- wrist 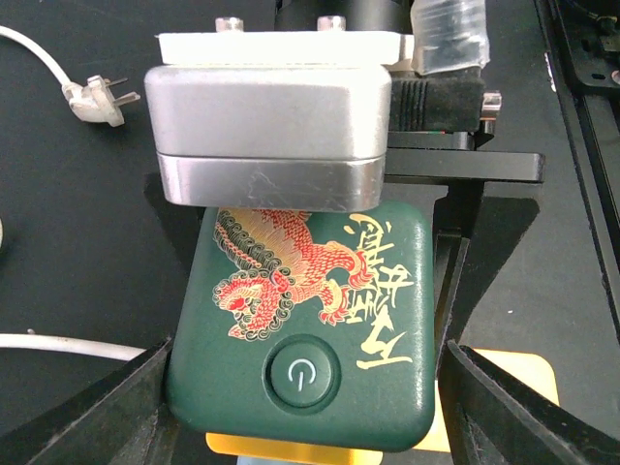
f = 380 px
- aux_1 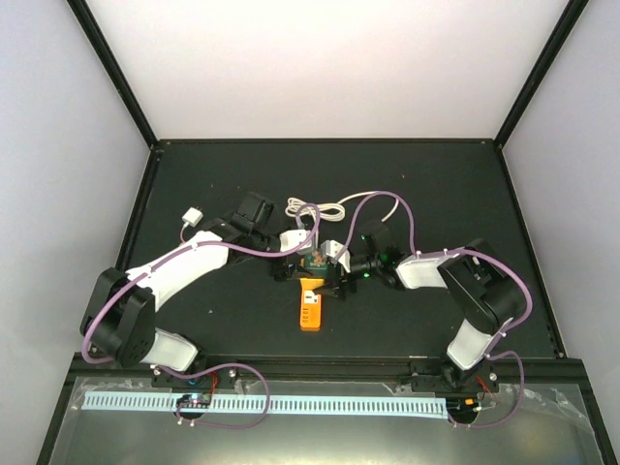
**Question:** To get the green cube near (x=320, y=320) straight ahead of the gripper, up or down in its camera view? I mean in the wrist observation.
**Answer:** Up.

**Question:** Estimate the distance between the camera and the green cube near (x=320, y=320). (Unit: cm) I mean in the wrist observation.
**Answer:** Approximately 8.2 cm.

